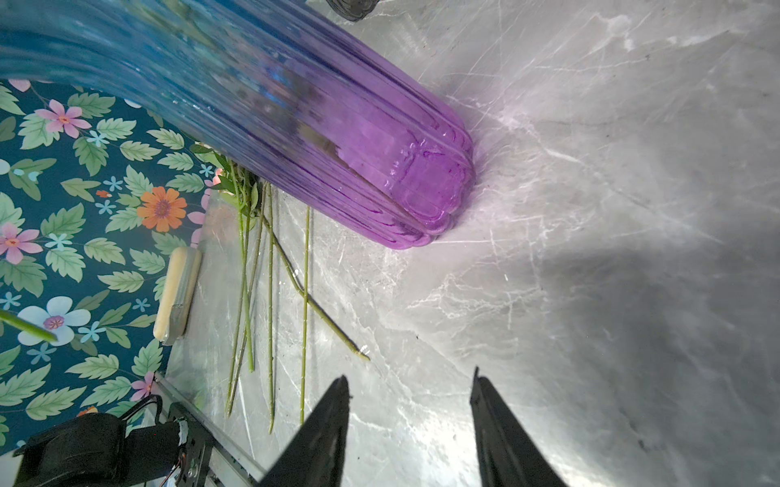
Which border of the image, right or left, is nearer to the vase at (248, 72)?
left
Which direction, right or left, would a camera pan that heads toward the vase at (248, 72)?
left
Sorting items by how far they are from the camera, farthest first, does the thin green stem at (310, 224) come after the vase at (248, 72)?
no
